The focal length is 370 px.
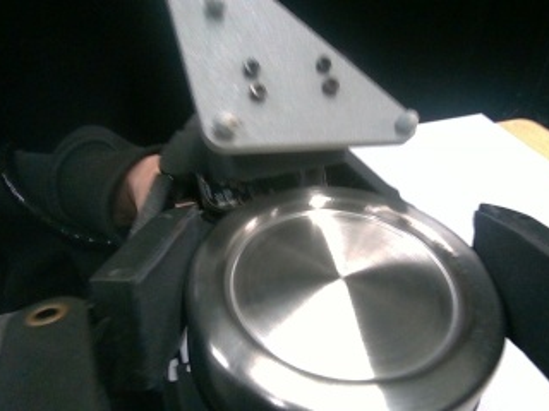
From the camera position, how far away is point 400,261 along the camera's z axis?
83 millimetres

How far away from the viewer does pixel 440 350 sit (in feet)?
0.222

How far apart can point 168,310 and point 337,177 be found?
99mm

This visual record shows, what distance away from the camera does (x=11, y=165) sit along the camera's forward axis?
265mm

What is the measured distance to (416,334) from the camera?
7.0 cm

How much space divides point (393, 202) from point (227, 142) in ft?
0.147

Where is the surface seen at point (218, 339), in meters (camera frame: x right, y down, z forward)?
(-0.010, 0.025, 0.069)

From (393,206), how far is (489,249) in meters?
0.025

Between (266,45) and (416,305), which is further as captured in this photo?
(266,45)

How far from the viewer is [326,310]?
7.4 cm

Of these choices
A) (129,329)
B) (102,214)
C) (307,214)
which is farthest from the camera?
(102,214)

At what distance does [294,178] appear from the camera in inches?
5.59

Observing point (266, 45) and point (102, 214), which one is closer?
point (266, 45)

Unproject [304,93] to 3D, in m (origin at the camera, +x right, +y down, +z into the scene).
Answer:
(0.008, -0.029, 0.098)

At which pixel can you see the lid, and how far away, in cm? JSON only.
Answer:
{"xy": [343, 290], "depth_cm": 7.8}

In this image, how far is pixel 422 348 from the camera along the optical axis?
2.69 inches

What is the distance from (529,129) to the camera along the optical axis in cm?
57.5

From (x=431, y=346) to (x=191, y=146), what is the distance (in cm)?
10.7
